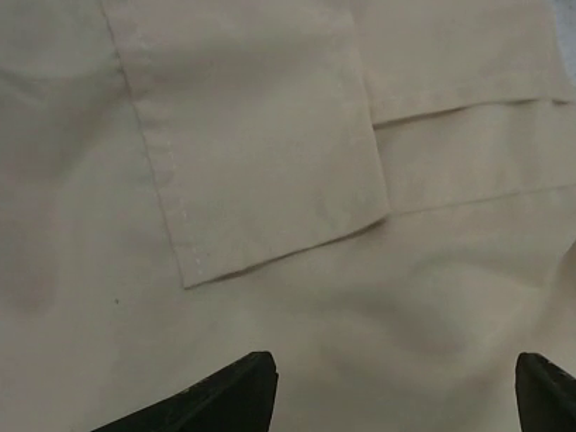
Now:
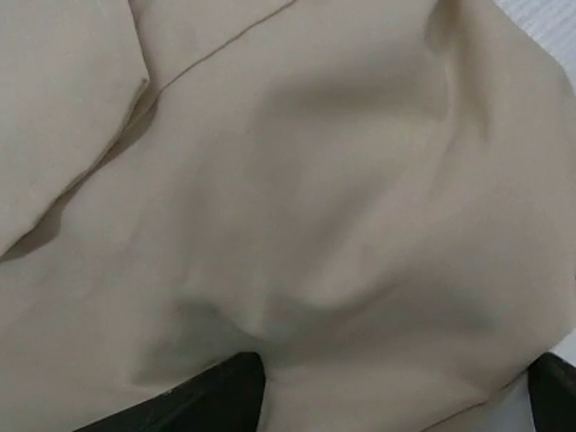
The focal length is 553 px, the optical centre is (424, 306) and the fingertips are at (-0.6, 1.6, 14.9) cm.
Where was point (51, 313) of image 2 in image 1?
[226, 329]
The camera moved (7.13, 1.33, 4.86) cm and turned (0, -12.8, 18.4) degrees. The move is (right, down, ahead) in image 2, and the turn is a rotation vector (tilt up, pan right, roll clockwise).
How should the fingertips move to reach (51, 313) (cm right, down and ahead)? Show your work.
Match in image 1: (226, 329)
Lens distortion: small
With the camera's turn undone = (226, 329) rotated by (0, 12.8, -18.4) degrees = (371, 367)
Disparity in x = 371 - 51 = 320 px
Pixels from centre = 371 - 424 = -53 px
Depth = (focal length * move right - pixels from centre * move ahead) / disparity = (553 * 7.13 - (-53) * 4.86) / 320 = (3942.89 - (-257.58)) / 320 = 4200.47 / 320 = 13.1 cm
Right of the camera ≈ -9.0 cm
Down from the camera ≈ 0.2 cm
Offset = (right, down, depth) - fingertips = (-9.0, 0.2, 13.1) - (-0.6, 1.6, 14.9) = (-8.4, -1.4, -1.8) cm
Between the fingers? no
